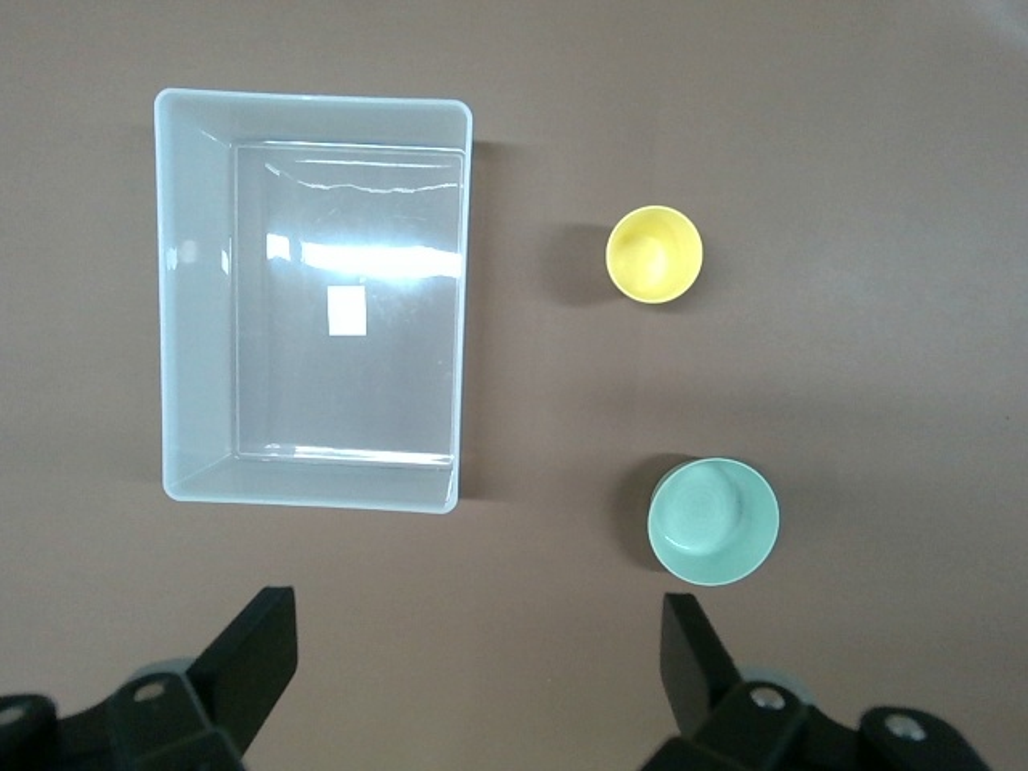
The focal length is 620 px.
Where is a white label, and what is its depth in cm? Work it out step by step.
Pixel: (347, 305)
Endpoints: (346, 286), (346, 334)
Span in the image = 334 - 286 = 48 px
Actual span ≈ 4.5 cm
Depth = focal length · actual span / span in the image = 620 · 4.5 / 48 = 58.1 cm
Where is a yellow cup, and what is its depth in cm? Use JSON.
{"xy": [654, 248], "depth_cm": 56.9}
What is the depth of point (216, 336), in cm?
56.4
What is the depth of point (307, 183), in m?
0.569
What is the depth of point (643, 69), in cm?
55.6
